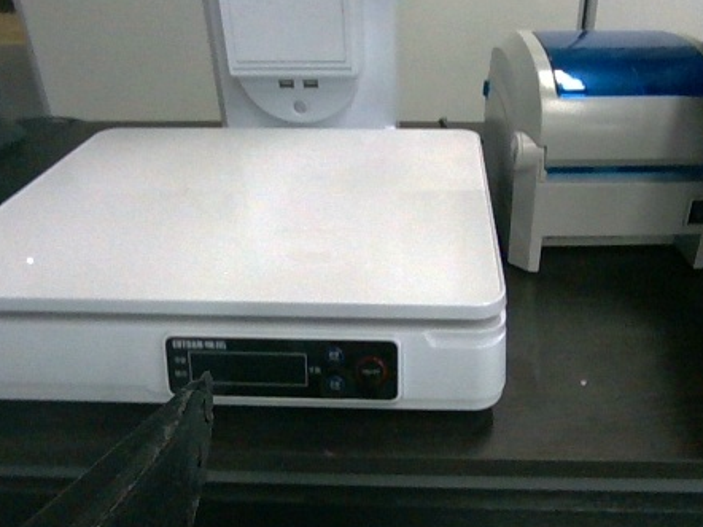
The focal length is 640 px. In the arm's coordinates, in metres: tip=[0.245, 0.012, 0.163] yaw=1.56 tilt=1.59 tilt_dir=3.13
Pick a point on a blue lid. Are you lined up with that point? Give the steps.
Blue lid: pixel (621, 142)
Where the gripper would land if lowered straight down: below the picture
Error right in the picture ≈ 0.148 m
Error up in the picture ≈ 0.388 m
Picture right, in the arm's axes = (cos(yaw), sin(yaw)) = (cos(1.56), sin(1.56)) = (0.011, 1.000)
Picture up, in the arm's axes = (-sin(yaw), cos(yaw)) = (-1.000, 0.011)
Move = error right × picture right + error up × picture up = 0.148 × (0.011, 1.000) + 0.388 × (-1.000, 0.011) = (-0.386, 0.152) m
Target = tip + move = (0.245, 0.012) + (-0.386, 0.152) = (-0.141, 0.164) m
Distance to move = √((-0.386)² + 0.152²) = 0.415 m
Lined up (within 0.02 m)? 0.415 ≥ 0.02, so no
